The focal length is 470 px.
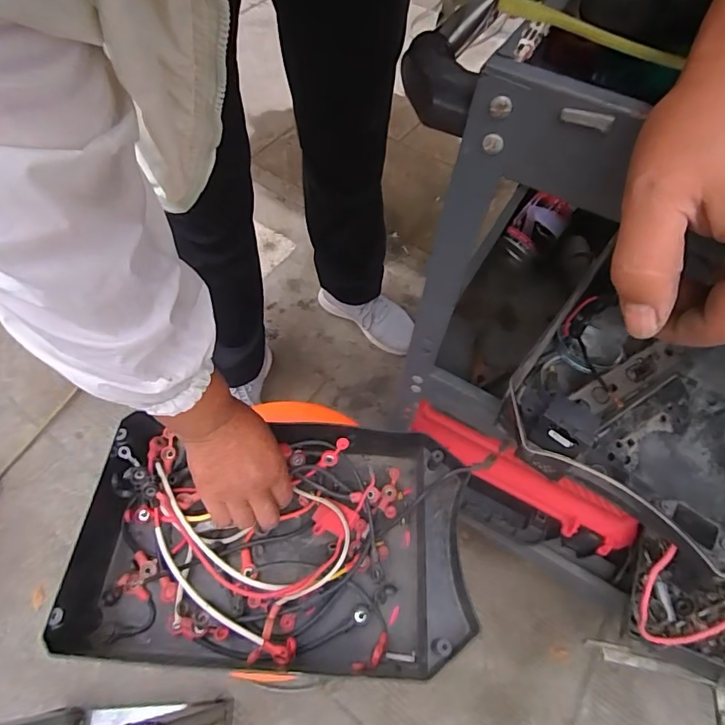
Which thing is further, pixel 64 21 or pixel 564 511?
pixel 564 511

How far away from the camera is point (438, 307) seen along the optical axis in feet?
1.213

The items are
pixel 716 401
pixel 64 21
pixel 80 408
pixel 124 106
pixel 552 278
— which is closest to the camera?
pixel 64 21

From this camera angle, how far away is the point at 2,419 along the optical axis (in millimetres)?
890

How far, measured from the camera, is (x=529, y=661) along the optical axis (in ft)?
2.456

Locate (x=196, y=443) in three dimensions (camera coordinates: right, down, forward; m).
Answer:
(-0.147, 0.067, 0.426)

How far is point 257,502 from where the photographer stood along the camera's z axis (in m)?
0.448

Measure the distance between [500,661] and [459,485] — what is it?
1.320 ft

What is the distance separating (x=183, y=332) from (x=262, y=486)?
0.572 feet

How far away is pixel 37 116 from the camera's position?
0.181 m

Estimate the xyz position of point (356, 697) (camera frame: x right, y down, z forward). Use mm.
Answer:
(-7, 466, 715)

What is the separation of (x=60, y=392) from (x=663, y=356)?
3.241 ft

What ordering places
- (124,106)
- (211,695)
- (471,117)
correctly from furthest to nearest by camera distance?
(211,695) → (471,117) → (124,106)

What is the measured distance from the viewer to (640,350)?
1.601 ft

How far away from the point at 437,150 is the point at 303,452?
1.079 m

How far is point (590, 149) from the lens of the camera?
8.91 inches

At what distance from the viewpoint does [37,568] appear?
80.1cm

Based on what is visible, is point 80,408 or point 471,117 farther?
point 80,408

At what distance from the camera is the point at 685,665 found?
64.0 centimetres

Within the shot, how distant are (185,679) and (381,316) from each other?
0.670 metres

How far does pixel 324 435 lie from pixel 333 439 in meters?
0.010

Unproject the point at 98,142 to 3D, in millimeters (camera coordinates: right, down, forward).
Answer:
(-121, -102, 207)

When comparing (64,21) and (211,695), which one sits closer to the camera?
(64,21)
